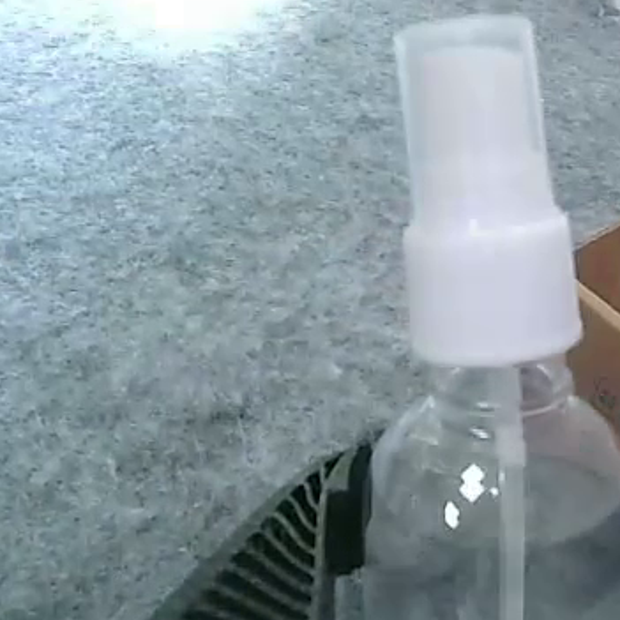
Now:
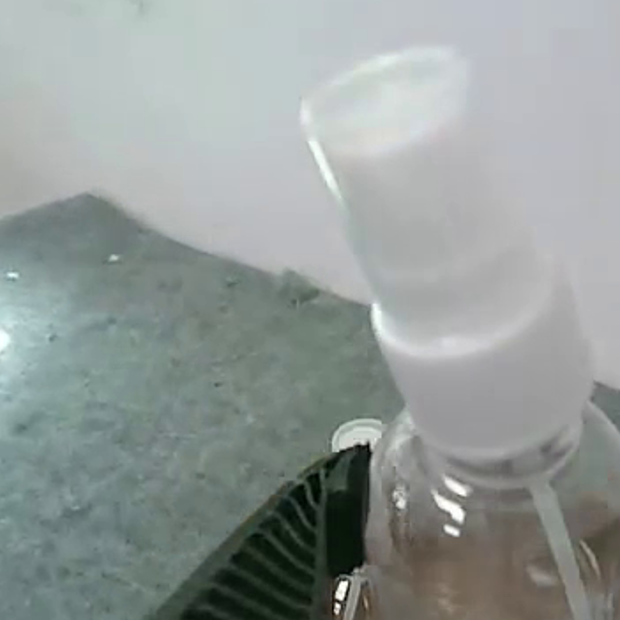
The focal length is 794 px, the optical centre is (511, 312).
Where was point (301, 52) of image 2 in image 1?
out of view
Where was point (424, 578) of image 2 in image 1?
moved
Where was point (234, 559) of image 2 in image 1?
on the gripper
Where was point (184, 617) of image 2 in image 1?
on the gripper
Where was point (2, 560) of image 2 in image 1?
[299, 139]
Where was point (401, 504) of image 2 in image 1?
moved
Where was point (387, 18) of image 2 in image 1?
out of view
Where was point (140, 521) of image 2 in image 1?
hidden
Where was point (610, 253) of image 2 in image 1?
out of view
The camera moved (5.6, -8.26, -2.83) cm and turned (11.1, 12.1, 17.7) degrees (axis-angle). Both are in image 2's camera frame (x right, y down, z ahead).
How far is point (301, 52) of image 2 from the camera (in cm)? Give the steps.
Same point in image 1: out of view, so can't triangulate
Estimated depth ≈ 56.9 cm
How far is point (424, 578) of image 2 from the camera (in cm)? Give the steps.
Same point in image 1: it moved, so can't triangulate
Estimated depth ≈ 11.6 cm
